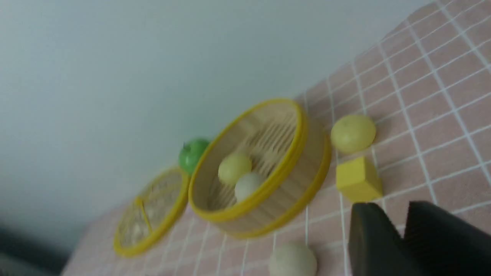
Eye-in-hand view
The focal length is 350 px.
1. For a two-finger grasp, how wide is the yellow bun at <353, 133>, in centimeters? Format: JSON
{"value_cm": 5.4}
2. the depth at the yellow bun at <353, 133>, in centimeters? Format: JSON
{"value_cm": 41.5}
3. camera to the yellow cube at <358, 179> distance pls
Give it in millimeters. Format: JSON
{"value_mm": 354}
